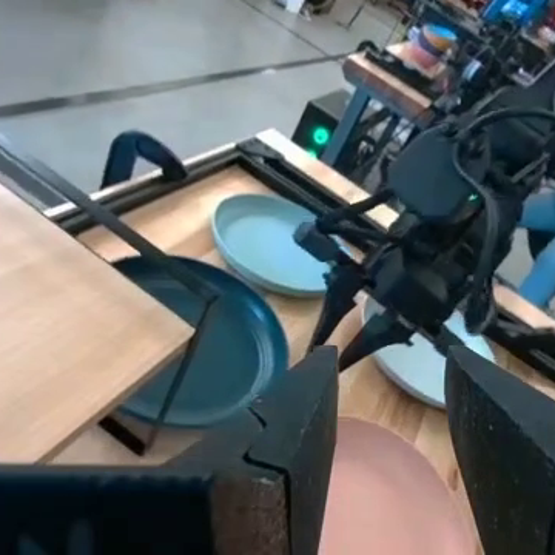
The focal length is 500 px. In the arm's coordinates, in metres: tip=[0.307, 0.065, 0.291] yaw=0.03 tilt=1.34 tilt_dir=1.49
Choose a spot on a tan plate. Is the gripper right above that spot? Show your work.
Tan plate: pixel (392, 511)
Spot straight below the gripper: below the picture
Gap right in the picture: about 0.174 m
Gap up in the picture: about 0.171 m
Picture right, in the arm's axes = (cos(yaw), sin(yaw)) = (cos(0.03), sin(0.03)) = (1.000, 0.030)
Picture up, in the arm's axes = (-sin(yaw), cos(yaw)) = (-0.030, 1.000)
Move = gap right * picture right + gap up * picture up = 0.174 * (1.000, 0.030) + 0.171 * (-0.030, 1.000) = (0.169, 0.176) m
New position = tip + move = (0.307, 0.065) + (0.169, 0.176) = (0.476, 0.241) m
Distance to move = sqrt(0.169^2 + 0.176^2) = 0.244 m
Lined up (within 0.02 m)? 0.244 >= 0.02, so no
